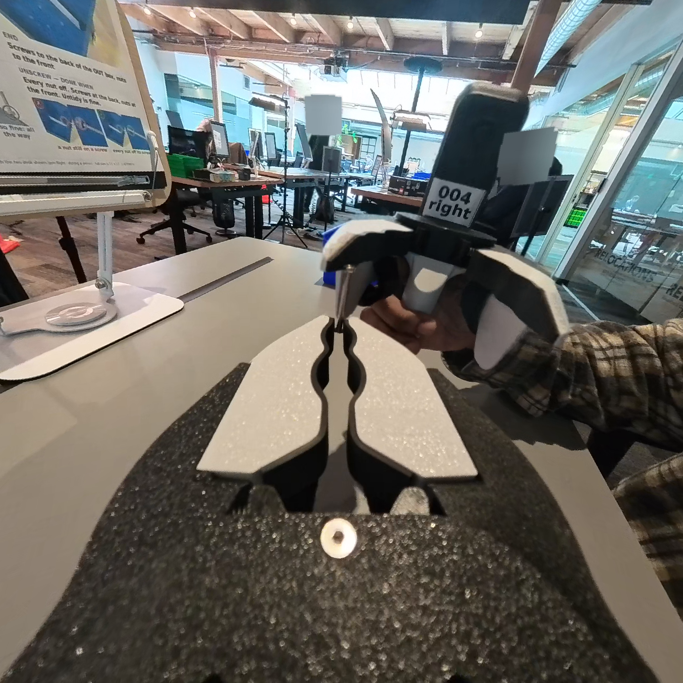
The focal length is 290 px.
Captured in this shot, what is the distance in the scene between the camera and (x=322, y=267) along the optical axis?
126 millimetres

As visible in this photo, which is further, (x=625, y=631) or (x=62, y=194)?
(x=62, y=194)

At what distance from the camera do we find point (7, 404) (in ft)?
0.871

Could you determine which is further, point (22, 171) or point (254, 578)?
point (22, 171)

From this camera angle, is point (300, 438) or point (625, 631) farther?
point (625, 631)

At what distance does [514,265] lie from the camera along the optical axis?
150mm

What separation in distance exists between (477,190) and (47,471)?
386 millimetres

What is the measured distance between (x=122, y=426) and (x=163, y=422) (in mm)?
33

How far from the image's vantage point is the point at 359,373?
0.095 metres

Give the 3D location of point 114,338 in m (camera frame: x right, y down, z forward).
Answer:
(-0.288, -0.004, 0.363)

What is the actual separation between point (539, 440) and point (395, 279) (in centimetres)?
26.5

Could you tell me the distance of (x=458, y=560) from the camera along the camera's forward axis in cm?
4.7

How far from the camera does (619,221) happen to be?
120.96 inches

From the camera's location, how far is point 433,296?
0.663ft

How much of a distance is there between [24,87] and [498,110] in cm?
41.3

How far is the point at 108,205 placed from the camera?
34.4cm

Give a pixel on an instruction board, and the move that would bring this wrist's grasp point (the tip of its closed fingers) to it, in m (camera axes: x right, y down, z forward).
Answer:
(70, 88), offset (-0.283, -0.255, 0.157)

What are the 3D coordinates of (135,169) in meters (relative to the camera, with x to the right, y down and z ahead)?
(-0.271, -0.227, 0.377)
